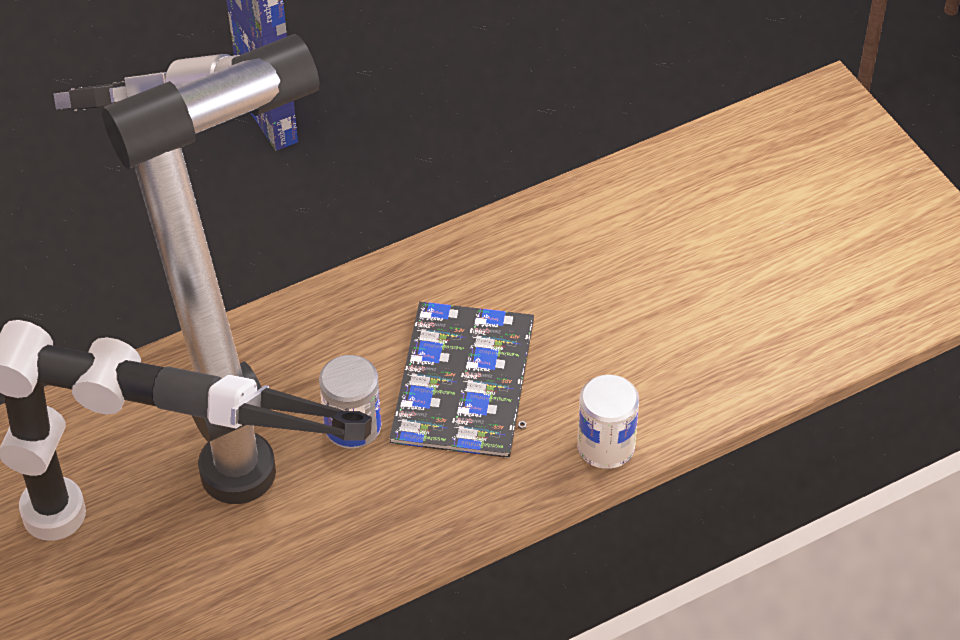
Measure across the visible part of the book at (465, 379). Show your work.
True span: about 15.7 cm
Edges: (404, 369), (521, 389)
Span in pixels = sqrt((521 - 404)^2 + (389 - 369)^2) = 119 px
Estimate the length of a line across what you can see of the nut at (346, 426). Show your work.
True span: about 4.1 cm
Edges: (333, 426), (370, 426)
Span in pixels = 370 - 333 = 37 px
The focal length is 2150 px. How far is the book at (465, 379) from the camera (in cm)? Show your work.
Depth = focal length * true span / span in pixels = 2150 * 15.7 / 119 = 283.7 cm
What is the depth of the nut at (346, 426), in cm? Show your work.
Depth = focal length * true span / span in pixels = 2150 * 4.1 / 37 = 238.2 cm
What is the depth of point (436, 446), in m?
2.762
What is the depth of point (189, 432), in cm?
278.1
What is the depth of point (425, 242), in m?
2.979
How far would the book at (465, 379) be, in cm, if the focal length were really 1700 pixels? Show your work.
Depth = focal length * true span / span in pixels = 1700 * 15.7 / 119 = 224.3 cm
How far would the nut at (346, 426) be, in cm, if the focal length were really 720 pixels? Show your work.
Depth = focal length * true span / span in pixels = 720 * 4.1 / 37 = 79.8 cm
